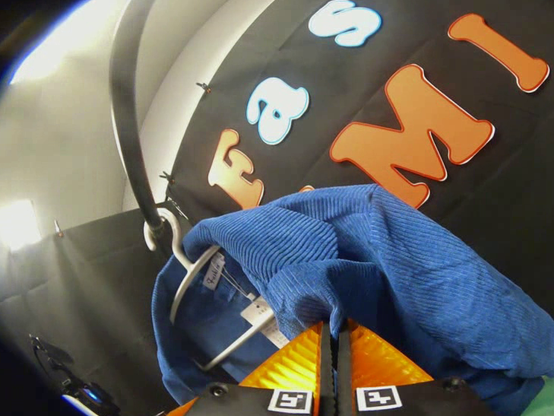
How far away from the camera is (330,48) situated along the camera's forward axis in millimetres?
564

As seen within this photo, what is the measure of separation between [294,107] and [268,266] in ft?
2.196

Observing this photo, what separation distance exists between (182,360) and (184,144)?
1.092 m

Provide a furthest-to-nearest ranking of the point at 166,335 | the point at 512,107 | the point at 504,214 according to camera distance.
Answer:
the point at 504,214 > the point at 512,107 > the point at 166,335

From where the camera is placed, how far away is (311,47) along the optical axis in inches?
23.56

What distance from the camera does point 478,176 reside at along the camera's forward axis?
450 millimetres

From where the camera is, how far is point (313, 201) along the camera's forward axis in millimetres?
194

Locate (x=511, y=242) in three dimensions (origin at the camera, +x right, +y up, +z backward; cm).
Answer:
(63.3, -10.6, -42.7)

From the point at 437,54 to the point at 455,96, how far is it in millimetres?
145

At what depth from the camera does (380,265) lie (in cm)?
14.8

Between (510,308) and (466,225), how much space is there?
0.551 metres

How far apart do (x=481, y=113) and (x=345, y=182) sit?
43.7 centimetres

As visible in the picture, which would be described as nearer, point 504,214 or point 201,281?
point 201,281

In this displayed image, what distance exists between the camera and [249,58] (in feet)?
2.467

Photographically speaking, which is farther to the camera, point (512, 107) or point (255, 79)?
point (255, 79)

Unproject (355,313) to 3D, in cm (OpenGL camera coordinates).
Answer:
(4.6, -7.5, -13.2)

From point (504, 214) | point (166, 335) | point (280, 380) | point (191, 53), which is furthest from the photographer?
point (191, 53)

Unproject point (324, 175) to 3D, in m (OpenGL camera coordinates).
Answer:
(0.135, 0.109, -0.694)

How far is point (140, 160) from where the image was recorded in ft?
0.584

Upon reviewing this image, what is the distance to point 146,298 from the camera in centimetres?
78.7

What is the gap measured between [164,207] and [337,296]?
1.309 m

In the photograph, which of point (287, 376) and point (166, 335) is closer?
point (287, 376)

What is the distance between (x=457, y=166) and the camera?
18.70 inches
